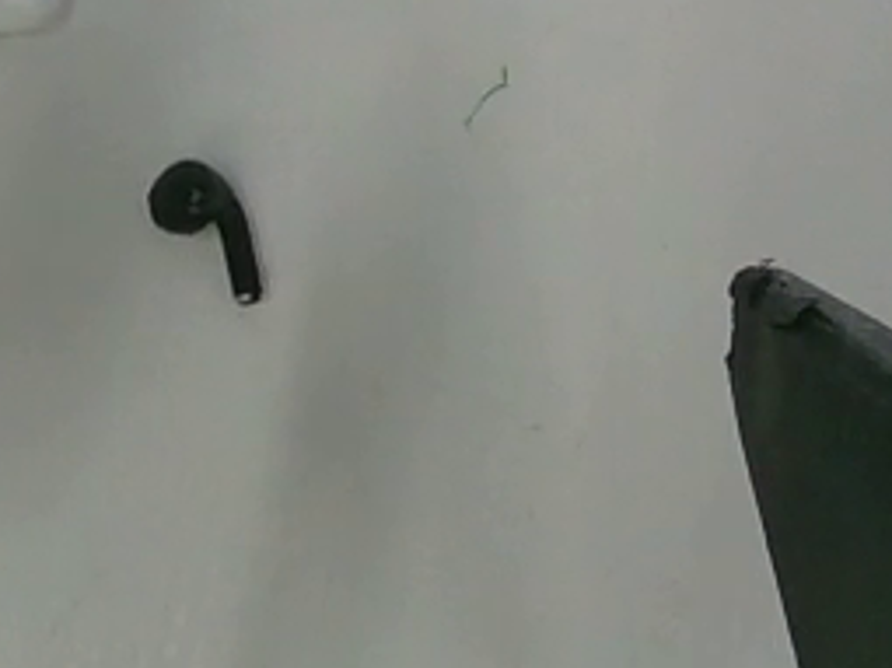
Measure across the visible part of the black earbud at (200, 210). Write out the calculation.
Physical span ~ 2.8 cm
Endpoints: (163, 175), (262, 269)
Span in pixels = sqrt((262 - 163)**2 + (269 - 175)**2) = 137 px
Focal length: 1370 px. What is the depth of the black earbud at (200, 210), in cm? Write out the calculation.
Distance = focal length * physical span / span in pixels = 1370 * 2.8 / 137 = 28.0 cm
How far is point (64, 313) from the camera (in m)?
0.277
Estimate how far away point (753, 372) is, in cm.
14.2
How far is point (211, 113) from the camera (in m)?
0.294
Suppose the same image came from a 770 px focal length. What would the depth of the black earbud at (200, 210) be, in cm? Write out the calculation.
Distance = focal length * physical span / span in pixels = 770 * 2.8 / 137 = 15.7 cm
